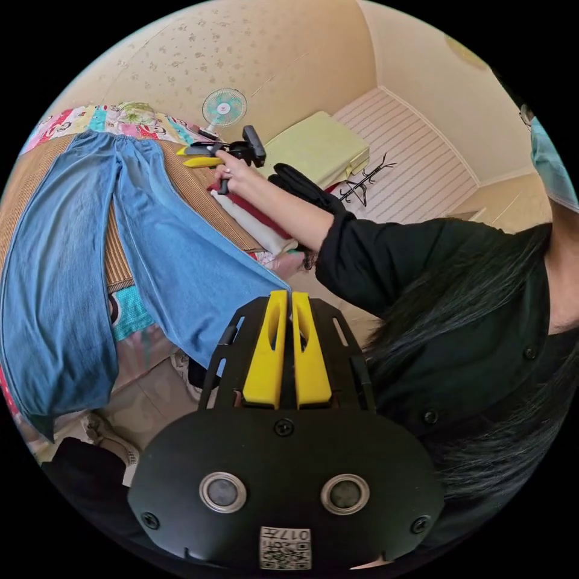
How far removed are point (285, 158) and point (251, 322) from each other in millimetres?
2086

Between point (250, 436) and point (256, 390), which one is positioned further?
point (256, 390)

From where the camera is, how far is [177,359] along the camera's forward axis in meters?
0.494

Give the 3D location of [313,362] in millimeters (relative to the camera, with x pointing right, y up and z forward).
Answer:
(10, -31, 75)

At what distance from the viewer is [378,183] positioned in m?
1.646

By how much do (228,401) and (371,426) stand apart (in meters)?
0.054

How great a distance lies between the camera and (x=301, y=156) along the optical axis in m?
1.466

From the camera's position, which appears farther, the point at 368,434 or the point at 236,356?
the point at 236,356

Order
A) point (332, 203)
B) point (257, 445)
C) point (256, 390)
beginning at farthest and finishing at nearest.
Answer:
point (332, 203) → point (256, 390) → point (257, 445)

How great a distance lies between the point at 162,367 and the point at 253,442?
2.182 ft

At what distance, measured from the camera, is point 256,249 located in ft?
1.556

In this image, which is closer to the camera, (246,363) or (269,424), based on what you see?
(269,424)

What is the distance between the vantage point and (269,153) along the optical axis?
4.974 ft

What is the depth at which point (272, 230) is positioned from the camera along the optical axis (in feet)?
1.604

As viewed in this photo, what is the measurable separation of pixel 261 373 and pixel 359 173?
2.327 m

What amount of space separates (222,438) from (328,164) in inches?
80.26

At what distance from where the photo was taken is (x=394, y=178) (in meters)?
1.564

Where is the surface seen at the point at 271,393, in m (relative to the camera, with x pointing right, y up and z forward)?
(-0.009, -0.040, 0.063)

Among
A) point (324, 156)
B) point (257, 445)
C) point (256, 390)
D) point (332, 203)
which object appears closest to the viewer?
point (257, 445)

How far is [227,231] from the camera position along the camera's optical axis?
425mm

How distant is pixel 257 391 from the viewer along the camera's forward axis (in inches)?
2.48

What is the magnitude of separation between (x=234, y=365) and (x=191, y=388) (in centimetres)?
59.2

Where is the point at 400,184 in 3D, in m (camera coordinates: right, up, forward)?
(1.325, 1.372, 1.564)
